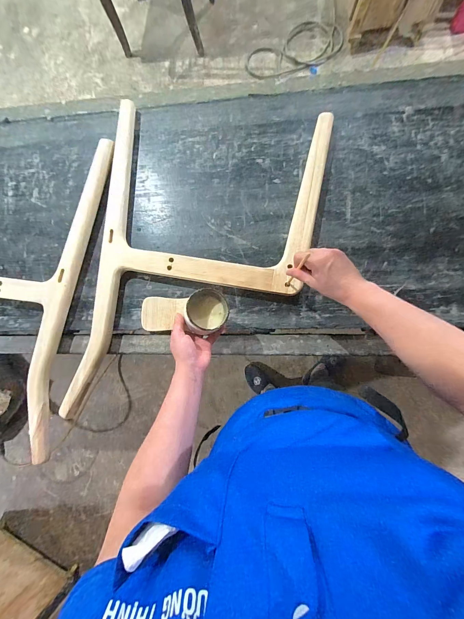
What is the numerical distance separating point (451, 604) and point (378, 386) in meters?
1.10

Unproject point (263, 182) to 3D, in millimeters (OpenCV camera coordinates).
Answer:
(76, -302, 641)

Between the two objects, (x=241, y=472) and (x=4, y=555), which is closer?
(x=241, y=472)

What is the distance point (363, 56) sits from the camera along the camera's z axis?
1.36 meters

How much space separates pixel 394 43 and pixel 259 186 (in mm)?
1390

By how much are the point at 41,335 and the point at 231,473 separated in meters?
0.60

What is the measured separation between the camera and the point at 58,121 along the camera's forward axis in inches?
28.39

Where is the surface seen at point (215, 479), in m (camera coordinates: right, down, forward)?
(-0.014, 0.144, 0.227)

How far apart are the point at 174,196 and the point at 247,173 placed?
7.38 inches

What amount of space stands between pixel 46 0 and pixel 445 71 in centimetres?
224.0

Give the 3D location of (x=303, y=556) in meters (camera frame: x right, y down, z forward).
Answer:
(0.045, 0.155, 0.168)

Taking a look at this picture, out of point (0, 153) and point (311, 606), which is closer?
point (311, 606)

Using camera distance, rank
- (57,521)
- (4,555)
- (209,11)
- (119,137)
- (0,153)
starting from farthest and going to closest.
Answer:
(209,11) → (57,521) → (4,555) → (0,153) → (119,137)

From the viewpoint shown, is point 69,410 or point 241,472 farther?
point 69,410

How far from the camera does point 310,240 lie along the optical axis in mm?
589

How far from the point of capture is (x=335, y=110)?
627mm

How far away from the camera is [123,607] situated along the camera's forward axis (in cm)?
17.2

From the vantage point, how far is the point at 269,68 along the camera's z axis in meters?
1.42

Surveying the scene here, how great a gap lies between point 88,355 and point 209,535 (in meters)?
0.53

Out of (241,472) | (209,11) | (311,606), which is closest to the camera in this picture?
(311,606)

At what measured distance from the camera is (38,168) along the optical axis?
719 millimetres

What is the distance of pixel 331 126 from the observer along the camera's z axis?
612 millimetres

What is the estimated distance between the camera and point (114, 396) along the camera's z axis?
136.9 cm
